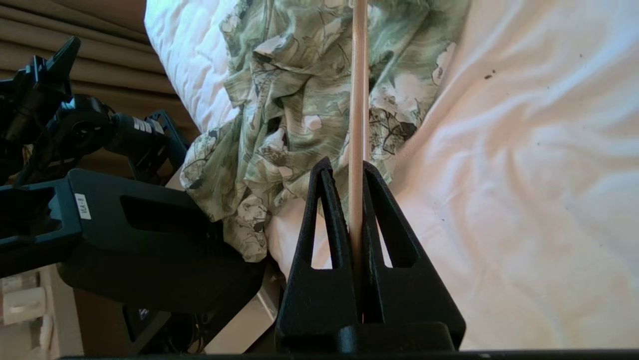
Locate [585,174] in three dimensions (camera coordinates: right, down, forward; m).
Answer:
(0.195, -0.005, 0.230)

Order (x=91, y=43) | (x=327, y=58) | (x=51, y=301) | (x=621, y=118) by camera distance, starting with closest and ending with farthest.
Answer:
(x=621, y=118) < (x=327, y=58) < (x=51, y=301) < (x=91, y=43)

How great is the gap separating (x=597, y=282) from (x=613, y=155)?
0.091m

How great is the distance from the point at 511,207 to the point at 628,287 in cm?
8.7

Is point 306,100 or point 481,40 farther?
point 306,100

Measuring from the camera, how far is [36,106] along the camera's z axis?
0.545 meters

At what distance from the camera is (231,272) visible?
491mm

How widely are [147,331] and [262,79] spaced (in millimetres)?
464

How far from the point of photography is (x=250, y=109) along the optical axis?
1.467 ft

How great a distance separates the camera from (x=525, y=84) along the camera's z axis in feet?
0.840

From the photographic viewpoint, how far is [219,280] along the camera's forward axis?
19.14 inches

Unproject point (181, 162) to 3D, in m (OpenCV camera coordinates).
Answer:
(-0.281, -0.037, 0.652)

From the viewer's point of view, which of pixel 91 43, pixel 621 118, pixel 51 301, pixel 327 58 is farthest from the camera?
pixel 91 43

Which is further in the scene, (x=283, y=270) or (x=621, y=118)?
(x=283, y=270)

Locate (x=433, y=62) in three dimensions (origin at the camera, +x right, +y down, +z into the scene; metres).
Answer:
(0.107, -0.111, 0.298)

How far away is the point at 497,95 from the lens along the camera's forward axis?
0.886 ft

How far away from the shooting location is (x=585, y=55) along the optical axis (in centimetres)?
22.9

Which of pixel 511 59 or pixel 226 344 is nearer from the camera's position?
pixel 511 59

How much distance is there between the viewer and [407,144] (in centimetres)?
32.4

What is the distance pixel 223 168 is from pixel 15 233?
0.248 meters

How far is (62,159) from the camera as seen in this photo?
616 millimetres

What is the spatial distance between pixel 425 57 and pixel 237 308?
0.439 meters

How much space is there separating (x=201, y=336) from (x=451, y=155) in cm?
48.2
